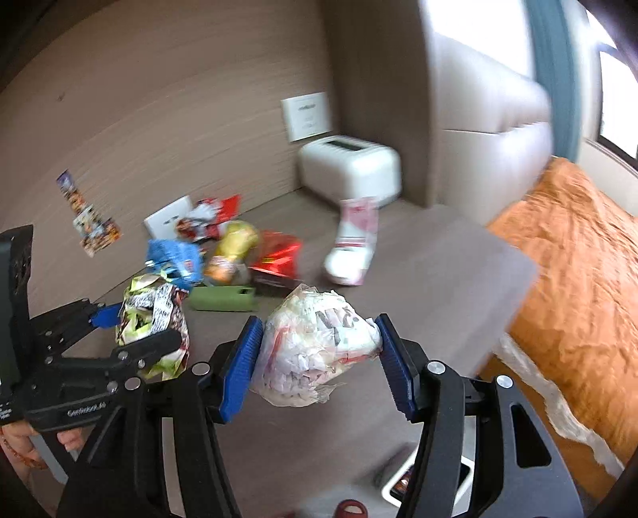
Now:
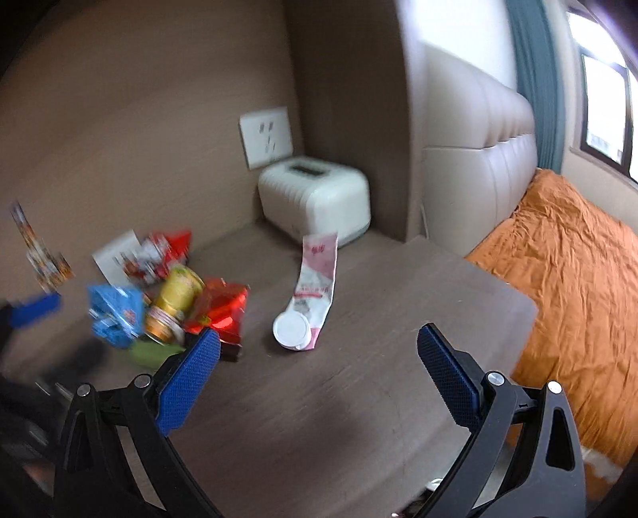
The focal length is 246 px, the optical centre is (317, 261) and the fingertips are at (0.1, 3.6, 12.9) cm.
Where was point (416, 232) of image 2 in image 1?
[437, 201]
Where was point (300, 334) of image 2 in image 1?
[349, 273]
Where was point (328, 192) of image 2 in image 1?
[363, 164]
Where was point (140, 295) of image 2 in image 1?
[197, 248]
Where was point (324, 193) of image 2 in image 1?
[360, 165]
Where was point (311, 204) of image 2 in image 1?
[348, 173]
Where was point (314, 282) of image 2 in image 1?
[356, 235]
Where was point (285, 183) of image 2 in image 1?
[325, 155]
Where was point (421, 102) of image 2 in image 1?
[440, 93]
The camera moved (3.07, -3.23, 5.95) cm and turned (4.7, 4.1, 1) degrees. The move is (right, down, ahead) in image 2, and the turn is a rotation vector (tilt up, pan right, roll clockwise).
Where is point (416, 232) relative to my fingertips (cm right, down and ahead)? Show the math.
Same point in image 1: (437, 201)
Lens distortion: too large to triangulate
Depth by eye ~ 33.5 cm
Right of the camera ~ 14.3 cm
Down from the camera ~ -4.3 cm
Offset = (right, down, depth) - fingertips = (14.3, -4.3, 33.5) - (0.1, 3.6, 12.9) = (14.2, -7.9, 20.6) cm
Between the fingers? no
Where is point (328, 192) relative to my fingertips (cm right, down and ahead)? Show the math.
Same point in image 1: (363, 164)
Lens distortion: too large to triangulate
Depth by eye ~ 29.1 cm
Right of the camera ~ 1.4 cm
Down from the camera ~ -8.4 cm
Offset = (right, down, depth) - fingertips = (1.4, -8.4, 29.1) - (0.1, 3.6, 12.9) = (1.3, -12.0, 16.2) cm
Between the fingers? no
